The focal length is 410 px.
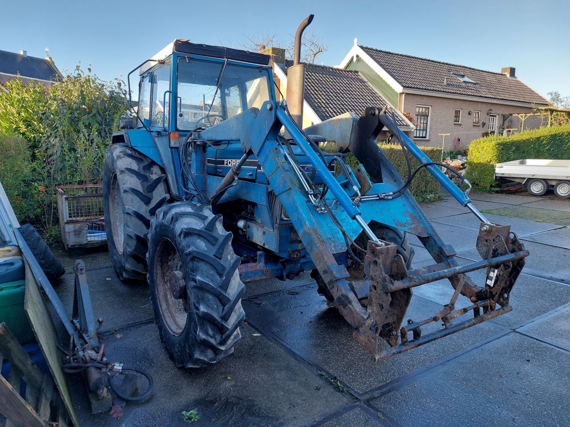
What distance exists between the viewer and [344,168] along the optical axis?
3.39 meters

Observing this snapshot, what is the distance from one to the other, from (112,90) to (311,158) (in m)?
7.44

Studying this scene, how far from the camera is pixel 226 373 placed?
3.05 m

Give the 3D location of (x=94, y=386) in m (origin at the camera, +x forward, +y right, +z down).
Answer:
(2.55, -1.19, 1.08)

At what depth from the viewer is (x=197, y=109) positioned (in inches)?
163

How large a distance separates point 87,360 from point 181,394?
0.66 meters

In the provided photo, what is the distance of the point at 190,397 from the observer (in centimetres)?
277

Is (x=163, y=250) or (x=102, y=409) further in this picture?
(x=163, y=250)

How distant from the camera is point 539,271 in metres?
5.54

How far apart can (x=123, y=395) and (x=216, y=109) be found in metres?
2.78

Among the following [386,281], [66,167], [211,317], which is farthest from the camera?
[66,167]

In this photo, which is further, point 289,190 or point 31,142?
point 31,142

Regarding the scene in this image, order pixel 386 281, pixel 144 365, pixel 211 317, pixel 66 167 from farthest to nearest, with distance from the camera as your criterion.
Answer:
pixel 66 167, pixel 144 365, pixel 211 317, pixel 386 281

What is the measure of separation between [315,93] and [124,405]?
51.2ft

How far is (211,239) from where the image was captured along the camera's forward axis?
9.14ft

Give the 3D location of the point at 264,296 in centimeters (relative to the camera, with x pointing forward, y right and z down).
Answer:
(455, -23, 93)

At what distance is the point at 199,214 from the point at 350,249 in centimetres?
119

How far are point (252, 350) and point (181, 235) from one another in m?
1.23

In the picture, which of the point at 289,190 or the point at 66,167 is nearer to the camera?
the point at 289,190

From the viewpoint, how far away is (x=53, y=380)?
2270 mm

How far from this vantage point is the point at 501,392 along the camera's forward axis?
292cm

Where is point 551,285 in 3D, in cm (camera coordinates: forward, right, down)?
(501, 328, 88)

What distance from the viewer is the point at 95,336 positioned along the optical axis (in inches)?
115
